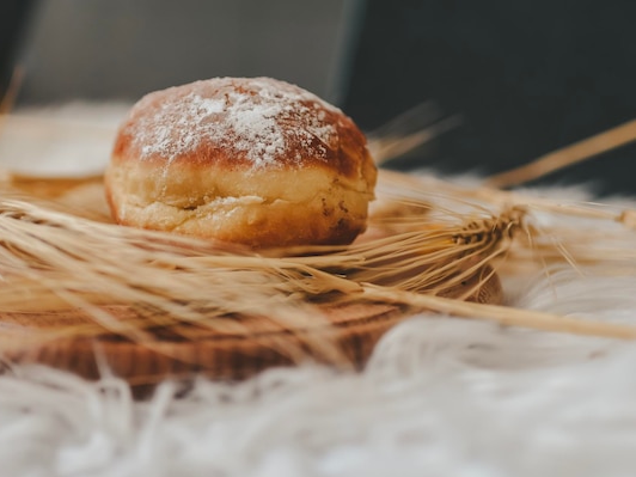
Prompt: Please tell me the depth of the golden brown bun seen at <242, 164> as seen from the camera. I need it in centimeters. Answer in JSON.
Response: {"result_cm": 33.6}

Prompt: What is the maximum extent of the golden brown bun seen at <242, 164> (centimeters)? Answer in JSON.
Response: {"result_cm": 8.8}

